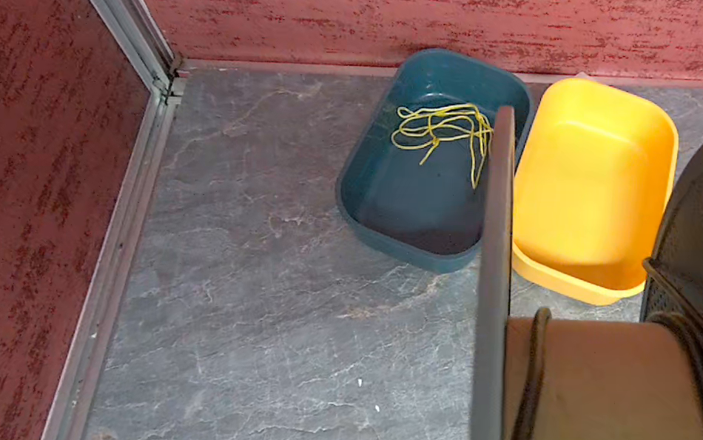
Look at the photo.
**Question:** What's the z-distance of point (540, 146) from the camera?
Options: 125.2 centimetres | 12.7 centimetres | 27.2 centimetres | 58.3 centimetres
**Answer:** 58.3 centimetres

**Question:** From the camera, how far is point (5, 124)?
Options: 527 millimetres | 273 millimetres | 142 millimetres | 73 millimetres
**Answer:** 527 millimetres

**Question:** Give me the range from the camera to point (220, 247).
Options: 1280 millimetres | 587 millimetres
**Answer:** 587 millimetres

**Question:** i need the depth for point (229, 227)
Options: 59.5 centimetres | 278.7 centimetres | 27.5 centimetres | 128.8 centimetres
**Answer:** 59.5 centimetres

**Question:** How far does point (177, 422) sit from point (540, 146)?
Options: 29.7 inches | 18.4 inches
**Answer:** 18.4 inches

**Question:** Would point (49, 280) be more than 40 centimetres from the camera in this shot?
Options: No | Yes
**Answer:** Yes

